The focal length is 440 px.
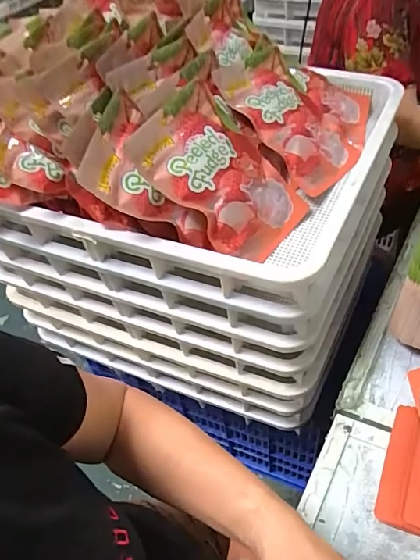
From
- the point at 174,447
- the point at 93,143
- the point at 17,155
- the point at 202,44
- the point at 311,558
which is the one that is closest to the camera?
the point at 311,558

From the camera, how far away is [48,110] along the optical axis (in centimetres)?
57.3

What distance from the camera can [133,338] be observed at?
30.88 inches

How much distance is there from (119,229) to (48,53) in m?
0.235

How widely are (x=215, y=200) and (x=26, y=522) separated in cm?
41.9

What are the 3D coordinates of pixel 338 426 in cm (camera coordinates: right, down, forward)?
(17.6, 20.3, 56.0)

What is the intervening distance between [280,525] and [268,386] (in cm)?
40.7

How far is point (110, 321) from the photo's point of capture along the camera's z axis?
2.614 ft

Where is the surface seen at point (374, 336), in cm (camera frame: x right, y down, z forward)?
(25.8, 9.4, 66.3)

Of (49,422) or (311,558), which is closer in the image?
(311,558)

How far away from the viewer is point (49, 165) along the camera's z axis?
2.032 ft

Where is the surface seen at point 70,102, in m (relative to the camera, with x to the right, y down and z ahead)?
(-0.158, -0.196, 0.582)

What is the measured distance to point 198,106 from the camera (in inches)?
24.25

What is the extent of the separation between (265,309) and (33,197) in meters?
0.358

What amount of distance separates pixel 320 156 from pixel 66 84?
0.347 meters

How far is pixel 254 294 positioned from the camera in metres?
0.579

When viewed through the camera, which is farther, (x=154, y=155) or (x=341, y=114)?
(x=341, y=114)

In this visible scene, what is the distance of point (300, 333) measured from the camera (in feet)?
1.936

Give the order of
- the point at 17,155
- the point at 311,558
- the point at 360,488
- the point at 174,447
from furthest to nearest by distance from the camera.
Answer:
the point at 17,155 > the point at 360,488 > the point at 174,447 > the point at 311,558

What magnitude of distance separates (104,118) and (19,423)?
0.422 meters

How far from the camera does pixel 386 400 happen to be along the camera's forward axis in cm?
58.2

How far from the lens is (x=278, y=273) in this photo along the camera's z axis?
1.678ft
